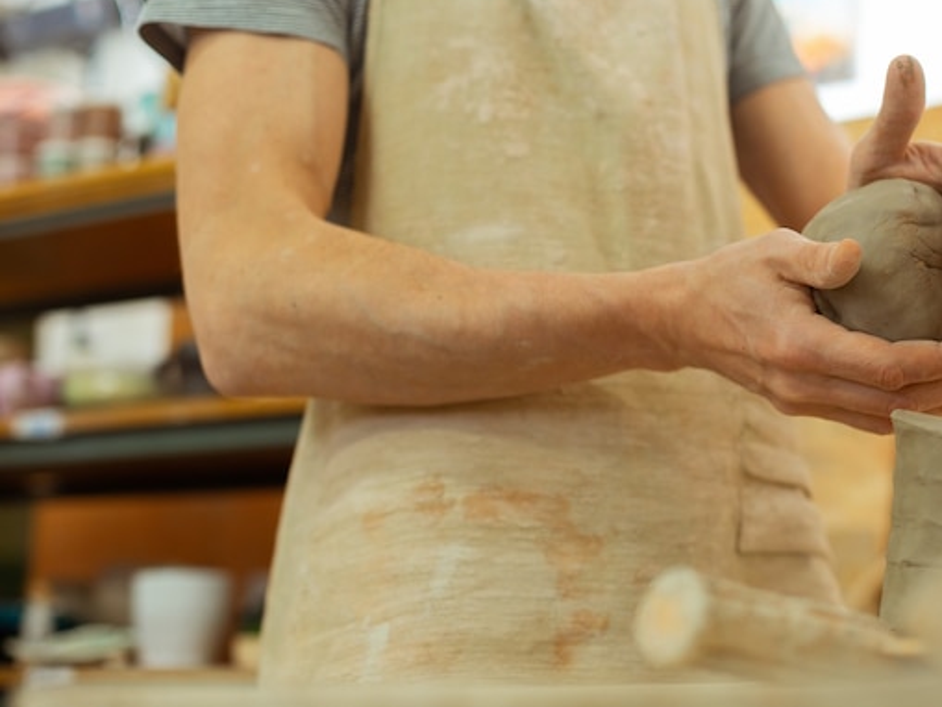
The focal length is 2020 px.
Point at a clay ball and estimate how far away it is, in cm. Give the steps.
Pixel: (894, 261)
Edges: (878, 182), (913, 339)
Span in pixels = √((913 − 878)² + (339 − 182)²) = 161 px
Real span ≈ 8.8 cm
Distance from the camera = focal length × real span ÷ span in pixels = 2020 × 8.8 ÷ 161 = 110.4 cm
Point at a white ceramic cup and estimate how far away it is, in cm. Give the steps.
Pixel: (180, 617)
Edges: (156, 669), (200, 569)
Span in pixels = √((200 − 156)² + (669 − 569)²) = 109 px
Real span ≈ 12.5 cm
Distance from the camera = focal length × real span ÷ span in pixels = 2020 × 12.5 ÷ 109 = 231.7 cm
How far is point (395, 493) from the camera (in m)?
1.25
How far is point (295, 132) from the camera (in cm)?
125.5
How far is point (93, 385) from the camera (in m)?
2.44
